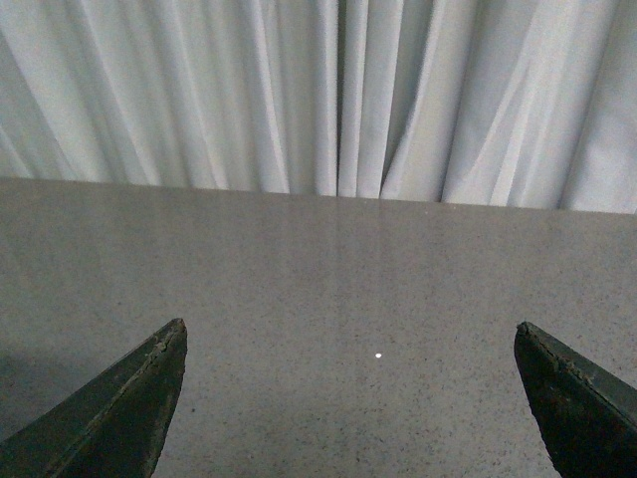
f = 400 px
For this image, is the point at (412, 461) less than 700 mm away from the camera?
Options: Yes | No
Yes
Which has the larger distance to the camera, the point at (214, 353) or the point at (153, 107)?
Options: the point at (153, 107) | the point at (214, 353)
the point at (153, 107)
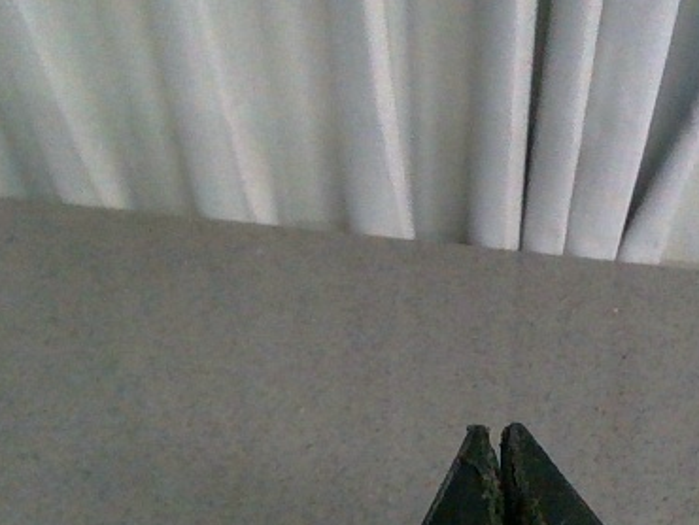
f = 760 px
For this image, is the point at (611, 308) less than 300 mm away from the camera?
Options: Yes | No
No
Which has the larger distance to the camera, the point at (322, 203) or the point at (677, 269)?
Options: the point at (677, 269) | the point at (322, 203)
the point at (322, 203)
